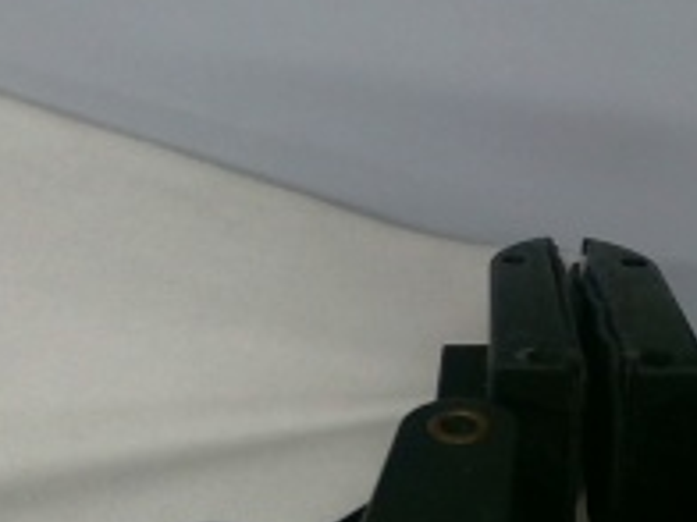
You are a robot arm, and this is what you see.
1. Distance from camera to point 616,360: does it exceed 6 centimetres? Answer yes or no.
yes
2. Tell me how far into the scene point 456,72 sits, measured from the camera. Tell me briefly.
The z-distance from the camera to point 456,72 is 15.0 centimetres.
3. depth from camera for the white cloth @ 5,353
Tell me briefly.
The depth of the white cloth @ 5,353 is 13.7 centimetres.
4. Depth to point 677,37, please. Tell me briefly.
Along the camera's viewing axis, point 677,37 is 14.8 centimetres out.
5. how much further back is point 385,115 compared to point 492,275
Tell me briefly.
Point 385,115 is farther from the camera than point 492,275 by 5.3 centimetres.
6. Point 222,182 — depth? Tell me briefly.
Looking through the camera, point 222,182 is about 14.5 centimetres away.
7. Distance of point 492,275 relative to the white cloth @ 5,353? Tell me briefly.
From the white cloth @ 5,353 to point 492,275 it is 8.5 centimetres.
